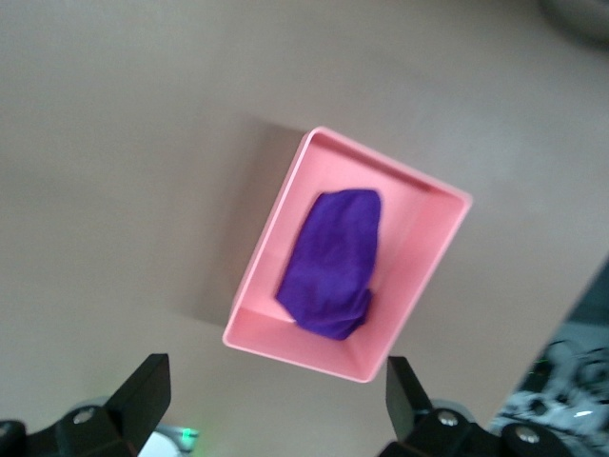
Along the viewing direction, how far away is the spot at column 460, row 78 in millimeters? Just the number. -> 542
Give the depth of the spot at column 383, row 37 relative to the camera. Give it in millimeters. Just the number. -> 510
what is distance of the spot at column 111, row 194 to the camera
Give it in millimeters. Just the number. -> 523
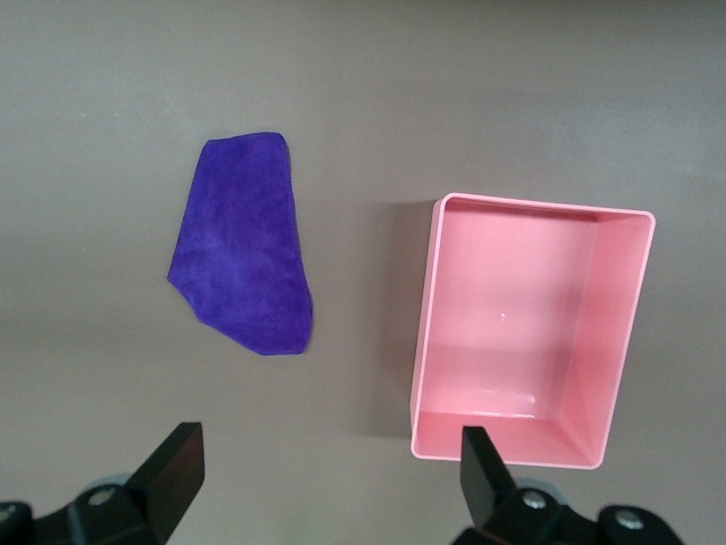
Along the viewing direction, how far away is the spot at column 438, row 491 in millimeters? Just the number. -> 659
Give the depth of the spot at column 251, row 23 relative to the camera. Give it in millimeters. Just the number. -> 526
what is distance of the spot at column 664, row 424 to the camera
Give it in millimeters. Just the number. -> 641
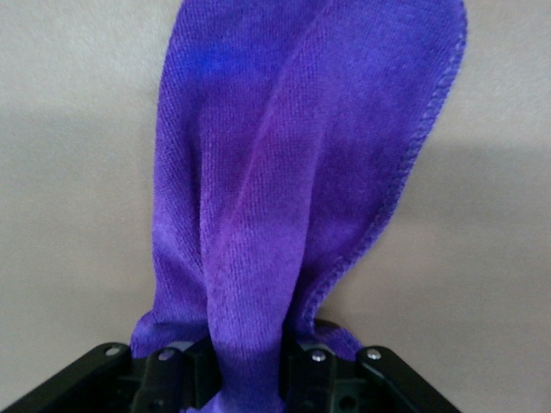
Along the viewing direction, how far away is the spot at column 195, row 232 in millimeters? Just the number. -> 128
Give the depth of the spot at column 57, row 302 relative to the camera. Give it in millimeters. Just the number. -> 156
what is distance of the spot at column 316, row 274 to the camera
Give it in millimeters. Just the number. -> 134
